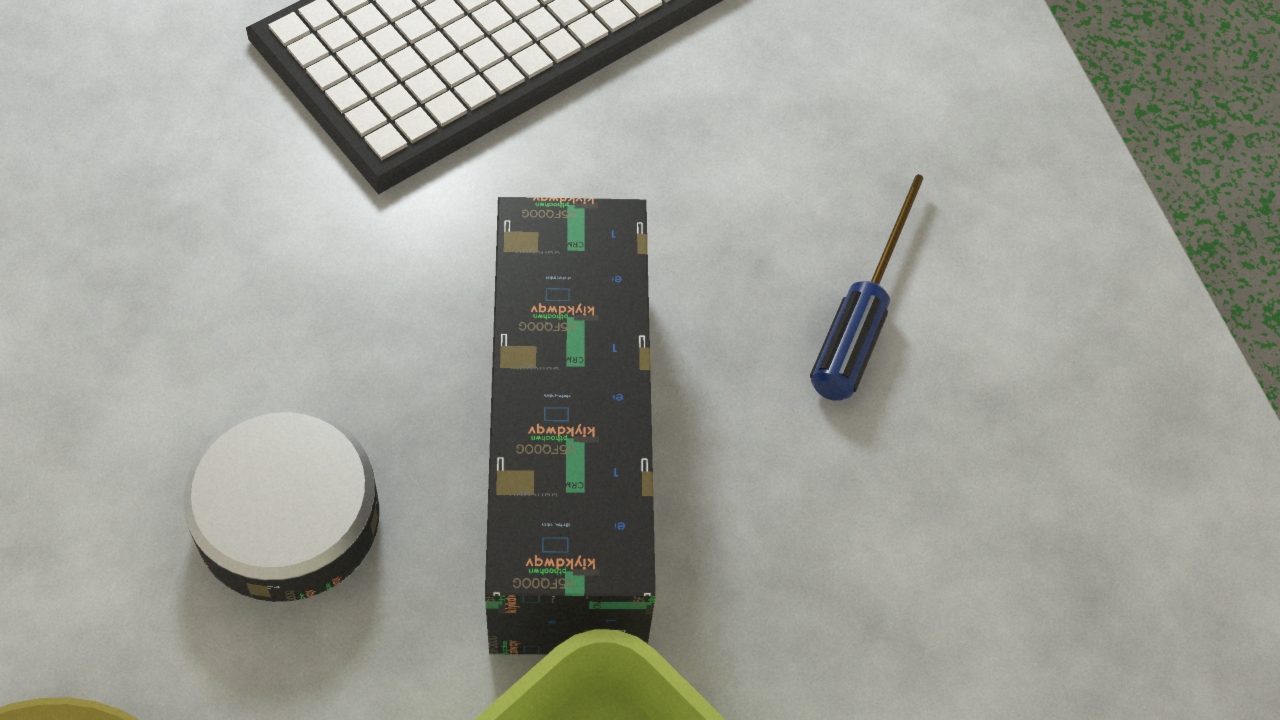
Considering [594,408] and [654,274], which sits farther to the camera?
[654,274]

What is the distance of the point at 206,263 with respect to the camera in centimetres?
83.2

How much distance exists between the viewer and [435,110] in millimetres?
868

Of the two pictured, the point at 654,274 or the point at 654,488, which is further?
the point at 654,274

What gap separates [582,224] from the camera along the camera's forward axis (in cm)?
76.9

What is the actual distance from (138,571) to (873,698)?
0.34 meters

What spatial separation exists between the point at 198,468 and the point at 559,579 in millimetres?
180

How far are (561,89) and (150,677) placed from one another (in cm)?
38.0

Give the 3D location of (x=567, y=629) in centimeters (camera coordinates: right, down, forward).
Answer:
(-3.2, 11.7, 70.9)

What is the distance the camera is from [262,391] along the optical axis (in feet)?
2.61

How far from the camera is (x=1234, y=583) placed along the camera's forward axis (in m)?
0.77

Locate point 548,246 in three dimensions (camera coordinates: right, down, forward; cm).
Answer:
(-4.3, -5.3, 76.2)

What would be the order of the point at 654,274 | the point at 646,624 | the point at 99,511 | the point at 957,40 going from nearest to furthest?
the point at 646,624
the point at 99,511
the point at 654,274
the point at 957,40

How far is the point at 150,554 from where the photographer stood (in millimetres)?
751

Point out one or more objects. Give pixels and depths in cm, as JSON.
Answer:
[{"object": "can", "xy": [282, 505], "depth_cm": 72.8}, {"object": "screwdriver", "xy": [857, 323], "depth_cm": 80.8}]

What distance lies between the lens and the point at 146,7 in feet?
3.00

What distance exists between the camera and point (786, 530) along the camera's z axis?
2.539 feet

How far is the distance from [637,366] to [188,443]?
223 mm
